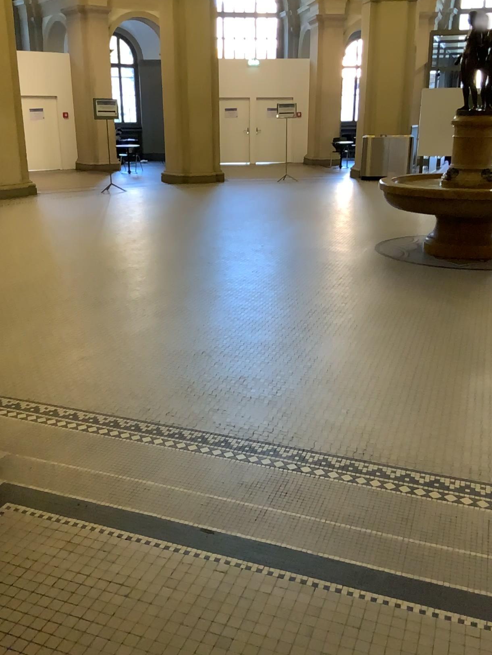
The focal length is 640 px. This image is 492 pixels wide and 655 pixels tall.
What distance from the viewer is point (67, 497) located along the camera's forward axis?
2695mm

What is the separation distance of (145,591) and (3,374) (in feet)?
7.20

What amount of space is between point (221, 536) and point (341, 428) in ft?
3.48

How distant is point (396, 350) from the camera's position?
431 cm

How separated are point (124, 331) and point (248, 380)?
4.01 feet

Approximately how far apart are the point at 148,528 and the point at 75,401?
1284 mm

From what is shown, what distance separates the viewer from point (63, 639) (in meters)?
1.99

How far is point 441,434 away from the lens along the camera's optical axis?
10.6ft

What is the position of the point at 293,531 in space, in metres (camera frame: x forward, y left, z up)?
(2.48, -0.18, -0.77)

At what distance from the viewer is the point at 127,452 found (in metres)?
3.07

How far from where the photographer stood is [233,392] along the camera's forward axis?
3.69 m

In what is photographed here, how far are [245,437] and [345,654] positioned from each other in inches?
53.6

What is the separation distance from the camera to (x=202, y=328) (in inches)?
185

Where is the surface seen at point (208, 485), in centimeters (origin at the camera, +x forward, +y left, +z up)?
(279, 16, -68)

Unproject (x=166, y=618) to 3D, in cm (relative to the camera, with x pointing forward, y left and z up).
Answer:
(207, 25, -92)

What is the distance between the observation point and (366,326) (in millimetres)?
4760

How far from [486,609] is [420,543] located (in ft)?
1.17

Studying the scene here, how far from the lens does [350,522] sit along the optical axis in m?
2.53
